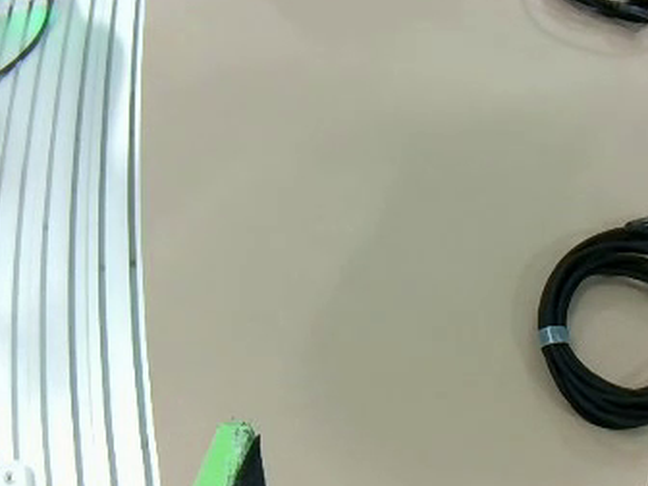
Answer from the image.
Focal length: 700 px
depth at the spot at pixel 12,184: 68cm
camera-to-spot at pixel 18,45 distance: 78cm
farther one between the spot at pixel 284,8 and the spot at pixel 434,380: the spot at pixel 284,8
